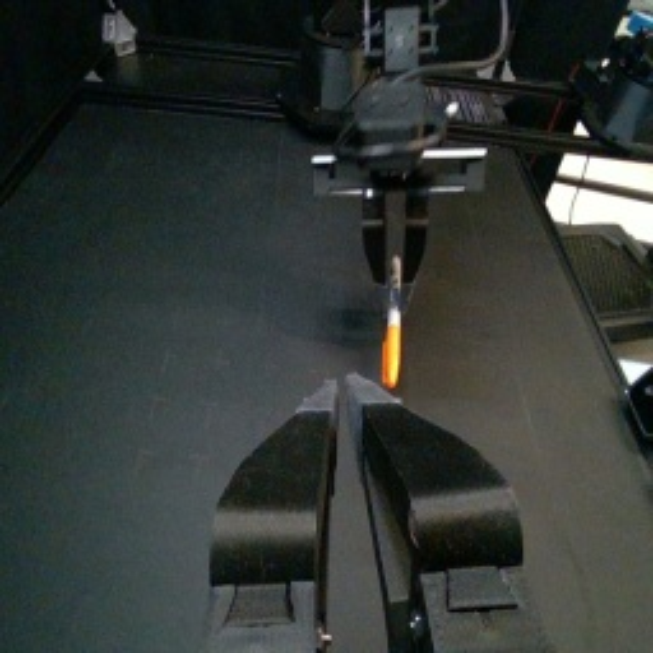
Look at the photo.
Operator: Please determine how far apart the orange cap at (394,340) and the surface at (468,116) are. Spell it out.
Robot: Twenty-one inches
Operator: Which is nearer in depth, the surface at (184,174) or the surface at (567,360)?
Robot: The surface at (567,360)
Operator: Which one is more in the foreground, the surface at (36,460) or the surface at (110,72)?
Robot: The surface at (36,460)
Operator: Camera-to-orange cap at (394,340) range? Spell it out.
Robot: Fifteen inches
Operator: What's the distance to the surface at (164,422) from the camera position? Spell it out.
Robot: Fourteen inches
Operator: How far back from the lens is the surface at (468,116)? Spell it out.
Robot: Twenty-nine inches
